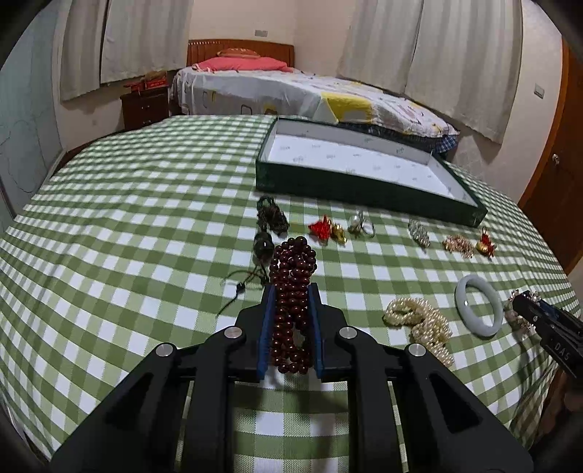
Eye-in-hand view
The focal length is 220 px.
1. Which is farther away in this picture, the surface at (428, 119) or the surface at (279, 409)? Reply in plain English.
The surface at (428, 119) is further away.
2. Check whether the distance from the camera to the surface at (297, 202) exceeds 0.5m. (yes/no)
No
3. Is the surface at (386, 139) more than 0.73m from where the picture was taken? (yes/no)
No
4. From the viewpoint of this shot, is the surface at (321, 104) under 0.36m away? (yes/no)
No
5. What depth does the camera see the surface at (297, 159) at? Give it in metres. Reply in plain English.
About 0.314m.
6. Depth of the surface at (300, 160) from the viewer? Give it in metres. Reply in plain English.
About 0.310m.
